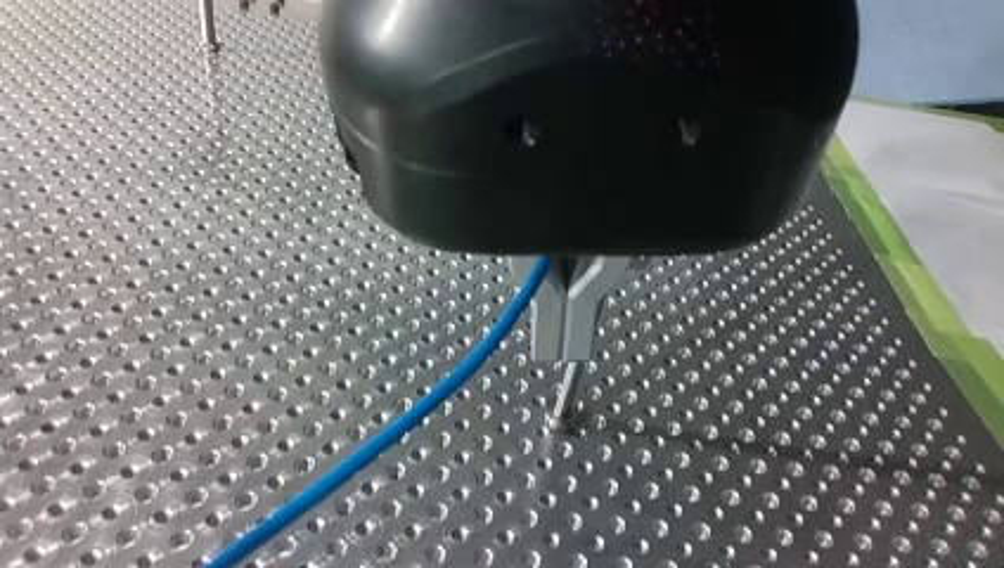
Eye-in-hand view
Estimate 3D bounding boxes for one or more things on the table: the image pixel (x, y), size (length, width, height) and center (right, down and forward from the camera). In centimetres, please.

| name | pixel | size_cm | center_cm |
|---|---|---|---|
| silver metal post | [574, 370] | [1.0, 0.6, 4.0] | [3.0, 5.6, 34.9] |

